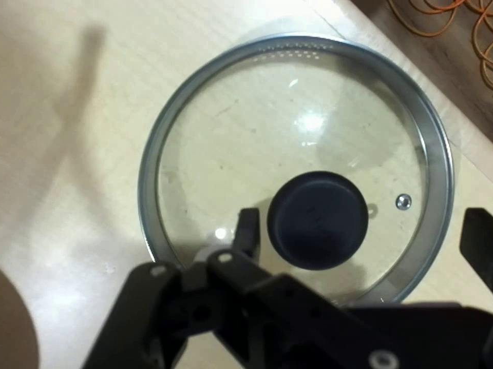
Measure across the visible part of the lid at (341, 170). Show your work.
Physical size ≈ 21.7 cm
Edges: (153, 128), (452, 196)
Apparent size = √((452 - 153)² + (196 - 128)²) = 307 px
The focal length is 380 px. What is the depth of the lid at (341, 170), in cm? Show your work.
Depth = focal length · physical size / apparent size = 380 · 21.7 / 307 = 26.9 cm
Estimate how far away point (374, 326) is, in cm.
8.8
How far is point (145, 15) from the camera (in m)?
0.250
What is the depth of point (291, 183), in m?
0.194
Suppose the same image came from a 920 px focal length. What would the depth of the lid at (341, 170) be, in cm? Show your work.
Depth = focal length · physical size / apparent size = 920 · 21.7 / 307 = 65.0 cm
